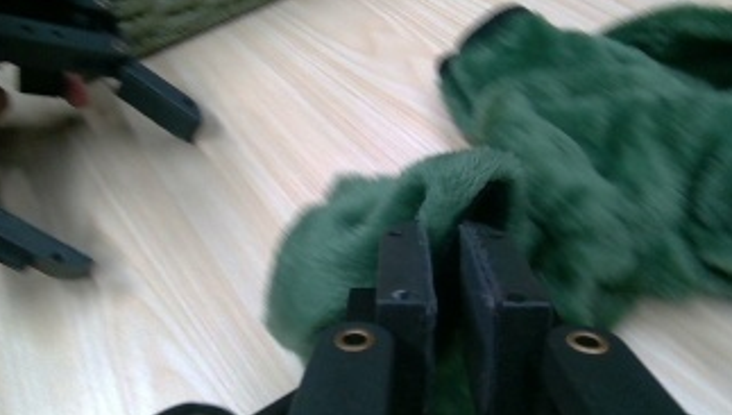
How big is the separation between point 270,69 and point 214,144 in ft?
0.200

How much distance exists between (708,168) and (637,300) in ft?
0.167

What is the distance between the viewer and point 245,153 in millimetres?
243

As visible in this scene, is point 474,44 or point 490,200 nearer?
point 490,200

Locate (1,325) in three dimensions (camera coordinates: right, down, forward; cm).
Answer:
(-14.4, 4.7, 20.0)

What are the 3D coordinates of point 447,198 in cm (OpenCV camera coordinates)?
(1.7, -0.2, 9.9)

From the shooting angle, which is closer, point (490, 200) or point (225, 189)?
point (490, 200)

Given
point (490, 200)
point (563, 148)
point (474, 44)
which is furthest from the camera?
point (474, 44)

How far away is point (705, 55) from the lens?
20.6cm

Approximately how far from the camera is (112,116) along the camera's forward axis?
0.275m

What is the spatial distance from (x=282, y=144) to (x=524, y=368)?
0.192 metres

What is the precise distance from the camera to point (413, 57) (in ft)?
0.889

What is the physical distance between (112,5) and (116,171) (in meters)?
0.077

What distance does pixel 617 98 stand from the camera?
0.557ft

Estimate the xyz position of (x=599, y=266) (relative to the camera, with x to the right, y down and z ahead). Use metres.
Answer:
(0.069, 0.017, 0.141)

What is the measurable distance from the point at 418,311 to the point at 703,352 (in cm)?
13.7

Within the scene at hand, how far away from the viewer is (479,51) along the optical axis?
212 mm

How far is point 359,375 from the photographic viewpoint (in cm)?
6.0

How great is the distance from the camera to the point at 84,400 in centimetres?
17.5

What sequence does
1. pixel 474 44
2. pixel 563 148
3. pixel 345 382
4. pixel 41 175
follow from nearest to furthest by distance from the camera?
1. pixel 345 382
2. pixel 563 148
3. pixel 474 44
4. pixel 41 175

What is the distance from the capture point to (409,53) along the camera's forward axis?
0.274 metres

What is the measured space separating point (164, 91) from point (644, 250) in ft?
0.685

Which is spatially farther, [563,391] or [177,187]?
[177,187]
